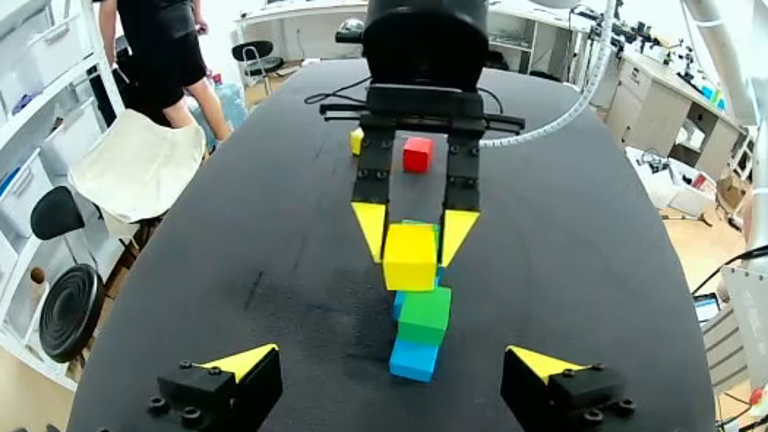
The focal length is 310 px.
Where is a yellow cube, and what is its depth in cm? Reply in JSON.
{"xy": [410, 257], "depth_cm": 18.2}
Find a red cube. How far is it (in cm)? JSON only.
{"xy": [416, 154], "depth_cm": 35.2}
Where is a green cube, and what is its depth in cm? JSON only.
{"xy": [426, 311], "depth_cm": 19.1}
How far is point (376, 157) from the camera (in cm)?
19.3
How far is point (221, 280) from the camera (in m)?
0.272
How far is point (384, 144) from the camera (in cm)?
19.4
